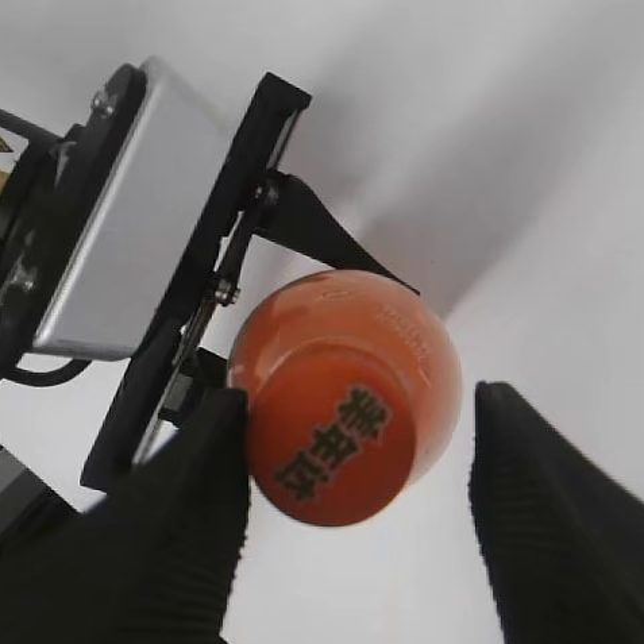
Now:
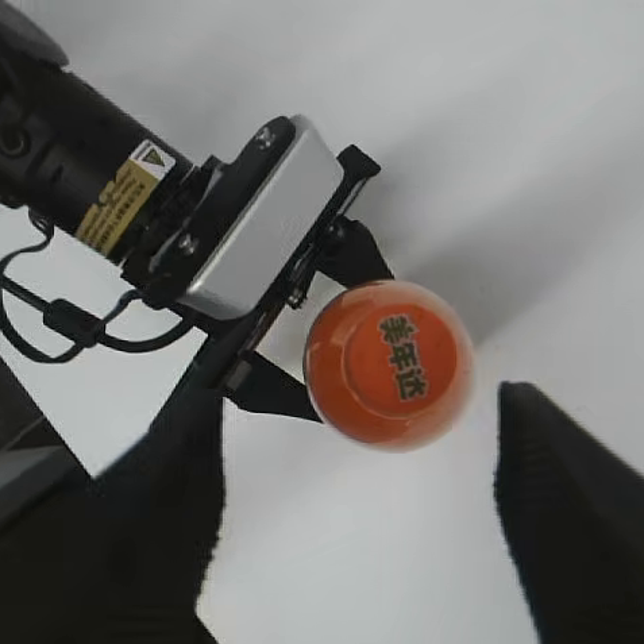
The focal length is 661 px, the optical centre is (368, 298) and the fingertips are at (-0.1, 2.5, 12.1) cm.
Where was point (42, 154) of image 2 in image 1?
out of view
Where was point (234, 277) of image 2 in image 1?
[98, 312]
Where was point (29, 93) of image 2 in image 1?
out of view
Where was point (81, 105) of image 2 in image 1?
out of view
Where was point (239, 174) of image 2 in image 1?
[80, 163]
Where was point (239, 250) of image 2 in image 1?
[95, 275]
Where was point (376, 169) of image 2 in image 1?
[305, 98]
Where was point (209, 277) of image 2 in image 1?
[60, 321]
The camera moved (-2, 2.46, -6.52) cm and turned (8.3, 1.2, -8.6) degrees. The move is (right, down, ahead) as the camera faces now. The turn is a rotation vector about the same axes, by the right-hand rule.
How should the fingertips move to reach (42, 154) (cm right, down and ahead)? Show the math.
Same point in image 1: out of view, so can't triangulate
Depth by eye ≈ 25.8 cm
Right of the camera = (x − centre x) × depth / focal length = (42 − 368) × 25.8 / 661 = -12.7 cm
Down from the camera = (y − centre y) × depth / focal length = (154 − 298) × 25.8 / 661 = -5.6 cm
From the fingertips = (right, down, depth) − fingertips = (-12.7, -5.6, 25.8) − (-0.1, 2.5, 12.1) = (-12.6, -8.1, 13.7) cm
Is that point where the fingertips would close? no
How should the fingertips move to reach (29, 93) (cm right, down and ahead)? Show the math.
Same point in image 1: out of view, so can't triangulate
Depth by eye ≈ 25.2 cm
Right of the camera ≈ -12.8 cm
Down from the camera ≈ -7.7 cm
From the fingertips = (right, down, depth) − fingertips = (-12.8, -7.7, 25.2) − (-0.1, 2.5, 12.1) = (-12.7, -10.2, 13.1) cm
Is that point where the fingertips would close? no
